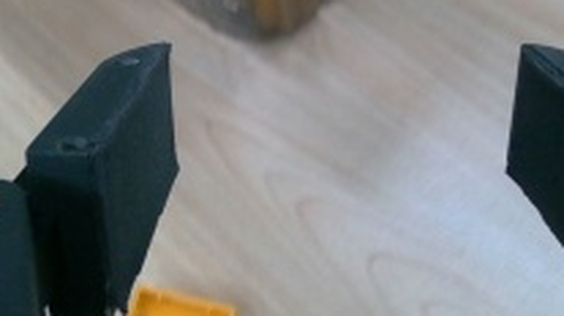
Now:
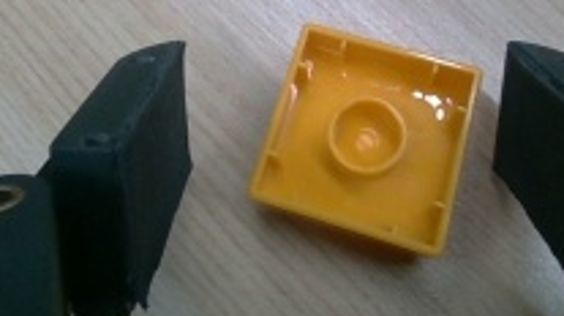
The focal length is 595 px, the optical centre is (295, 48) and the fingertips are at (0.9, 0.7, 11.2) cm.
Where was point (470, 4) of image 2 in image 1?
[248, 251]
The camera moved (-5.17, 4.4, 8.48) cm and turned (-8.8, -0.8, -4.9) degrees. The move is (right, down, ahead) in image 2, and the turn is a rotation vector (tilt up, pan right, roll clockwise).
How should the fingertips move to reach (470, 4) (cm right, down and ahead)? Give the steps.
Same point in image 1: (248, 251)
Lens distortion: small
With the camera's turn undone = (248, 251) rotated by (8.8, 0.8, 4.9) degrees = (245, 149)
Disparity in x = 245 - 470 = -225 px
Pixels from centre = 245 - 295 = -50 px
Depth = (focal length * move right - pixels from centre * move ahead) / disparity = (595 * (-5.17) - (-50) * 8.48) / (-225) = (-3076.15 - (-424)) / (-225) = -2652.15 / (-225) = 11.8 cm
Right of the camera = (x - centre x) * depth / focal length = (470 - 295) * 11.8 / 595 = 3.5 cm
Down from the camera = (y - centre y) * depth / focal length = (4 - 48) * 11.8 / 595 = -0.9 cm
From the fingertips = (right, down, depth) - fingertips = (3.5, -0.9, 11.8) - (0.9, 0.7, 11.2) = (2.6, -1.6, 0.6) cm
Between the fingers? maybe
